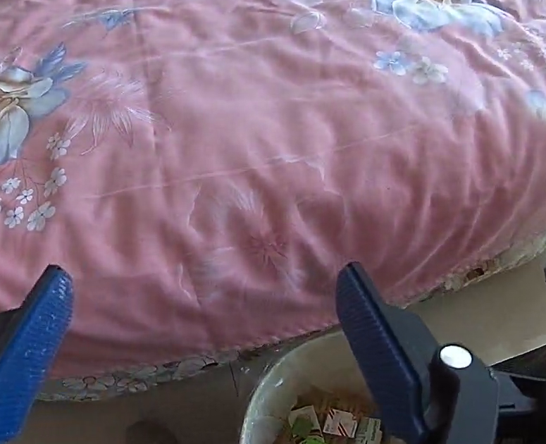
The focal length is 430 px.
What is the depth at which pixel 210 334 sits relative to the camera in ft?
1.309

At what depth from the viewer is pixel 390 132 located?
0.388 metres

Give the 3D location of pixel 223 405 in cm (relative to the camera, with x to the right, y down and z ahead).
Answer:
(-8.3, 35.4, 77.3)

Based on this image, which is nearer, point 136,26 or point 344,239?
point 344,239

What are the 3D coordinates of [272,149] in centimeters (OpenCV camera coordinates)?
(0.0, -6.4, 38.3)

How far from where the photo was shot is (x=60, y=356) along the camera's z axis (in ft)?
1.213

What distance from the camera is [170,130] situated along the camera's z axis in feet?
1.314

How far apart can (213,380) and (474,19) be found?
2.483 feet

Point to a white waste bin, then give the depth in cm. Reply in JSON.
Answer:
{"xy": [253, 418], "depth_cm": 49.9}

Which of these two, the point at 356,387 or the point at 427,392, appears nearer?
the point at 427,392

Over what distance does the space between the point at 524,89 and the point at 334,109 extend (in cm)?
23.6

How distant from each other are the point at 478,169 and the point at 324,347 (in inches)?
11.96

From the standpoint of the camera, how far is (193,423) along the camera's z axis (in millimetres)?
750

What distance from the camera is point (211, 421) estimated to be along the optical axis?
755mm

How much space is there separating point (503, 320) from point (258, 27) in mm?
765

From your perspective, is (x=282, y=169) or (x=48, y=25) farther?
(x=48, y=25)

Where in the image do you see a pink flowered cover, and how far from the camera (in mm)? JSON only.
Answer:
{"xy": [203, 45], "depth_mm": 498}

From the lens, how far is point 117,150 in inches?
15.39

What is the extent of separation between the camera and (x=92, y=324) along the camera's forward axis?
349 mm
